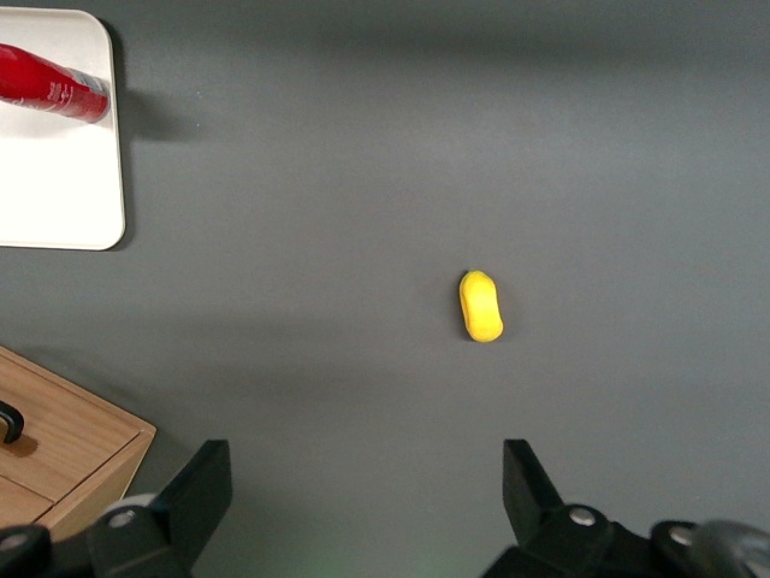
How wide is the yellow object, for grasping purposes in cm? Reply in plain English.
Close to 4.1 centimetres.

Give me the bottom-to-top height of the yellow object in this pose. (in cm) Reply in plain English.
Its top is 5.0 centimetres up.

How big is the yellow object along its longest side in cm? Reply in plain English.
Roughly 8.3 centimetres at its longest.

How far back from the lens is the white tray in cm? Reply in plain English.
Estimated at 55.5 centimetres.

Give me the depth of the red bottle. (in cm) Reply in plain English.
The red bottle sits about 42.6 centimetres away.

